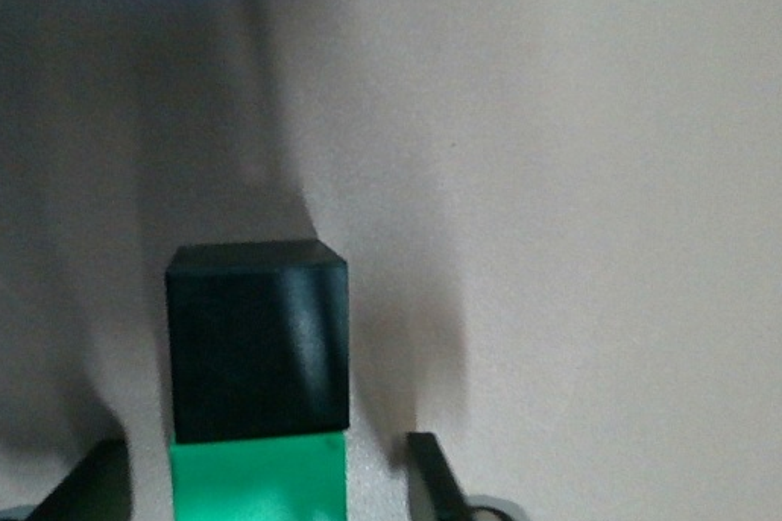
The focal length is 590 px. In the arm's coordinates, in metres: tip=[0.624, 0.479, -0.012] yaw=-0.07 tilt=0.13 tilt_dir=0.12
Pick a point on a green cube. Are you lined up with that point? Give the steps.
Green cube: at (261, 503)
Spot straight below the gripper: (265, 453)
Offset right in the picture ~ -0.004 m
Offset up in the picture ~ 0.013 m, after correcting for the viewing angle (in raw pixels, the point is below the landing spot)
Picture right, in the arm's axes = (cos(yaw), sin(yaw)) = (cos(-0.07), sin(-0.07)) = (0.998, -0.070)
Picture up, in the arm's axes = (-sin(yaw), cos(yaw)) = (0.070, 0.998)
Move = offset right * picture right + offset up * picture up = -0.004 * (0.998, -0.070) + 0.013 * (0.070, 0.998) = (-0.003, 0.013) m
Goal = tip + move = (0.624, 0.479) + (-0.003, 0.013) = (0.621, 0.492) m
Distance to move = sqrt((-0.003)**2 + 0.013**2) = 0.013 m
Lined up (within 0.02 m)? 0.013 < 0.02, so yes
